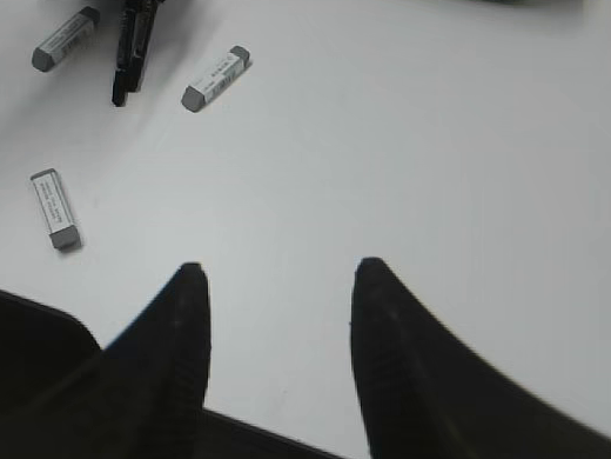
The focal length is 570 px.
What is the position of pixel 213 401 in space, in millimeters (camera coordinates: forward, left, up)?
(318, 50, -92)

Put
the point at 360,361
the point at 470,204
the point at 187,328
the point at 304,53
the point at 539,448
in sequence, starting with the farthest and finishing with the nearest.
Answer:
the point at 304,53
the point at 470,204
the point at 360,361
the point at 187,328
the point at 539,448

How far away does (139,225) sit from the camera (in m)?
0.36

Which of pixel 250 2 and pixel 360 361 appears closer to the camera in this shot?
pixel 360 361

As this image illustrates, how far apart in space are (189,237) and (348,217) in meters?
0.10

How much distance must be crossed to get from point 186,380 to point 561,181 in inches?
14.20

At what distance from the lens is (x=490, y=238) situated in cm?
37.1

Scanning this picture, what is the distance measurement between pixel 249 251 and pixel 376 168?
104 millimetres

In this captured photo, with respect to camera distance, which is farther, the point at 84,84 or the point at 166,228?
the point at 84,84

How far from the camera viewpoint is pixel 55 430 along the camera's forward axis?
6.5 cm

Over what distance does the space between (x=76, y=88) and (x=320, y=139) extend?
6.99 inches

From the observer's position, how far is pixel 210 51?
429 millimetres

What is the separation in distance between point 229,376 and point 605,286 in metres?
0.23

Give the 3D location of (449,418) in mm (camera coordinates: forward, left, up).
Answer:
(70, -17, -22)

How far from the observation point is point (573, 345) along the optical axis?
0.34 meters

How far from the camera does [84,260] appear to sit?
0.35m

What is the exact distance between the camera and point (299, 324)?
1.110 ft

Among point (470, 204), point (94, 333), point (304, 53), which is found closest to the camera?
point (94, 333)

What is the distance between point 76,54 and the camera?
0.42m

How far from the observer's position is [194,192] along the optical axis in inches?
14.65

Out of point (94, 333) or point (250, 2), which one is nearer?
point (94, 333)

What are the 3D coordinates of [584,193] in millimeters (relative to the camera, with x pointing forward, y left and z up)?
(392, -186, 24)
